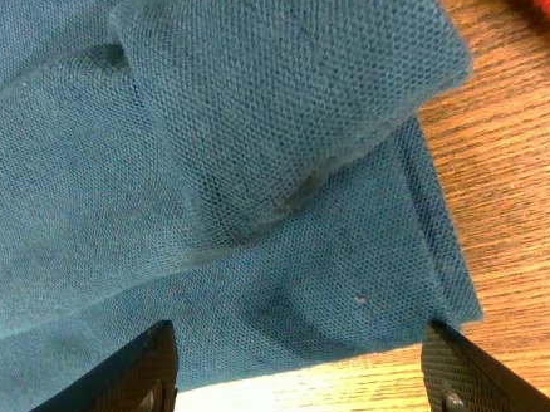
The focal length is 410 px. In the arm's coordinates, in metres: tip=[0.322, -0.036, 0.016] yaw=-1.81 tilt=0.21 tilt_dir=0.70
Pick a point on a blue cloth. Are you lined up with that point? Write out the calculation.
Blue cloth: pixel (216, 74)
Where the gripper would land: (319, 303)
Gap right in the picture ~ -0.016 m
Gap up in the picture ~ 0.060 m
Picture right, in the arm's axes = (cos(yaw), sin(yaw)) = (cos(-1.81), sin(-1.81)) = (-0.237, -0.972)
Picture up, in the arm's axes = (-sin(yaw), cos(yaw)) = (0.972, -0.237)
Move = gap right * picture right + gap up * picture up = -0.016 * (-0.237, -0.972) + 0.060 * (0.972, -0.237) = (0.062, 0.001) m
Target = tip + move = (0.322, -0.036) + (0.062, 0.001) = (0.384, -0.035) m
Length of the move = sqrt(0.062**2 + 0.001**2) = 0.062 m
Lined up (within 0.02 m)? 0.062 >= 0.02, so no
